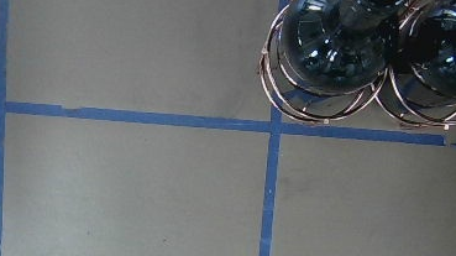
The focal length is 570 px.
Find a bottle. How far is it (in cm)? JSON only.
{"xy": [337, 37], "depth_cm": 32.6}
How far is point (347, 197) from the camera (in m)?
0.52
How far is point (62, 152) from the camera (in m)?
0.51
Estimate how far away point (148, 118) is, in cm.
51.0
